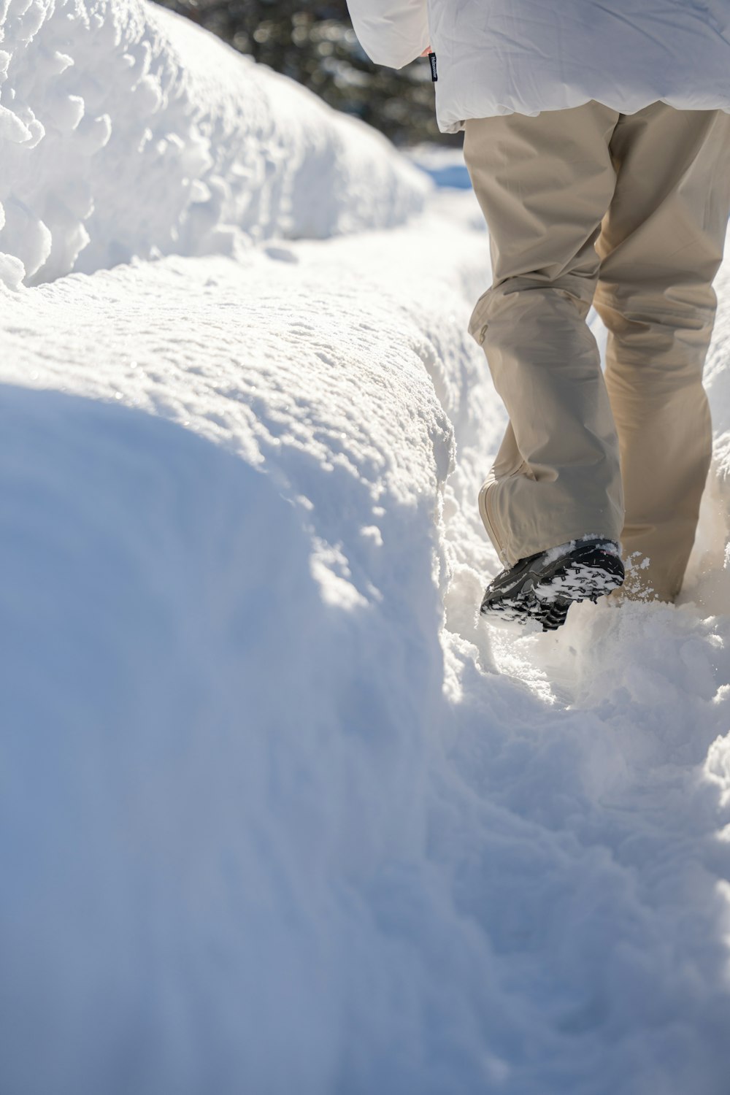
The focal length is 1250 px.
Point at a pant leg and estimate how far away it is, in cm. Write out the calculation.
Pixel: (546, 326)
Opposite edges: (543, 113), (550, 547)
Size in pixels = sqrt((550 - 543)**2 + (547 - 113)**2) = 434 px
Real size ~ 65.0 cm
Distance = focal length * real size / size in pixels = 1250 * 65.0 / 434 = 187.2 cm
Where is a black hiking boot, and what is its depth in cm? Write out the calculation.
Pixel: (554, 582)
Opposite edges: (482, 612), (620, 555)
Size in pixels = sqrt((620 - 482)**2 + (612 - 555)**2) = 149 px
Real size ~ 21.7 cm
Distance = focal length * real size / size in pixels = 1250 * 21.7 / 149 = 182.0 cm
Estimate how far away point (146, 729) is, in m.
1.33
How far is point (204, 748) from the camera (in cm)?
136.3
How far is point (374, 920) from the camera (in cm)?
141.5
